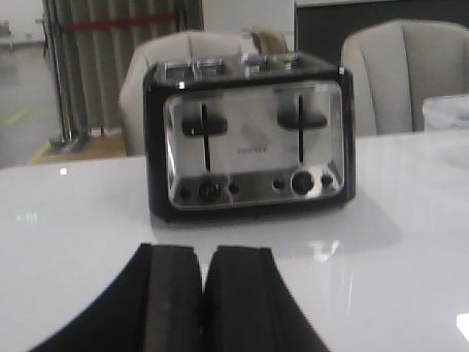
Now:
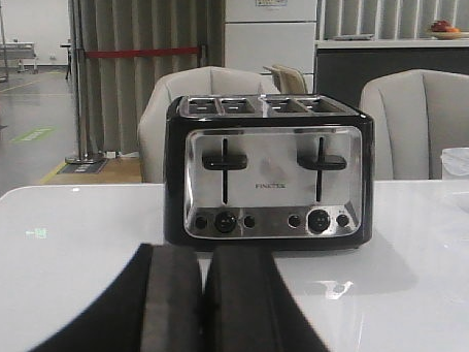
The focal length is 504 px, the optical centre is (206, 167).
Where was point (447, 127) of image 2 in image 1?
[429, 78]
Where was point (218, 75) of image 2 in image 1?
[196, 40]
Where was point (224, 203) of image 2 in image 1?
[207, 171]
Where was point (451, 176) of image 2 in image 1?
[433, 127]
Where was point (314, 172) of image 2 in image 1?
[296, 133]
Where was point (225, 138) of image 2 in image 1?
[203, 104]
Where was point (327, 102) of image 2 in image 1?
[306, 59]
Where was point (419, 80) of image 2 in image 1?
[398, 31]
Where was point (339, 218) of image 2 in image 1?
[323, 178]
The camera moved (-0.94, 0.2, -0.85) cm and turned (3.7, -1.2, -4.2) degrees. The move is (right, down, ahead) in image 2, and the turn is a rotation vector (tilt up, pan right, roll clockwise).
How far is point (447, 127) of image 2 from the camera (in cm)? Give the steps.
Same point in image 1: (429, 78)
Lens distortion: small
Corrected for the turn = (429, 78) rotated by (-3.7, 1.2, 4.2) degrees = (445, 127)
Disparity in x = 445 - 447 = -2 px, too small to triangulate
Estimated depth ≈ 137.1 cm
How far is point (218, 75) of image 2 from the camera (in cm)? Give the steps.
Same point in image 1: (196, 40)
Lens distortion: small
Corrected for the turn = (196, 40) rotated by (-3.7, 1.2, 4.2) degrees = (215, 74)
Disparity in x = 215 - 218 = -3 px, too small to triangulate
Estimated depth ≈ 150.8 cm
